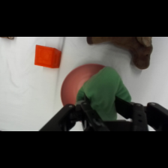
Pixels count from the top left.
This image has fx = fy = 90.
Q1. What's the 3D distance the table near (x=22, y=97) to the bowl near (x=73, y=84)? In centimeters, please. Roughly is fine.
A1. Estimated: 20cm.

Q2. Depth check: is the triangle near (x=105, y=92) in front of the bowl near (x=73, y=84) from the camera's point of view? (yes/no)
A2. yes

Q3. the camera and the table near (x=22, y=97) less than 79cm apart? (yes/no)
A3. yes

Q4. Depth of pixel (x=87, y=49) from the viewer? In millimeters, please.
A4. Approximately 291mm.

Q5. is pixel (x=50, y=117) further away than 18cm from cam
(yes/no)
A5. yes

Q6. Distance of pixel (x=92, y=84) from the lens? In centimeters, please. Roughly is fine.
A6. 14cm from the camera.

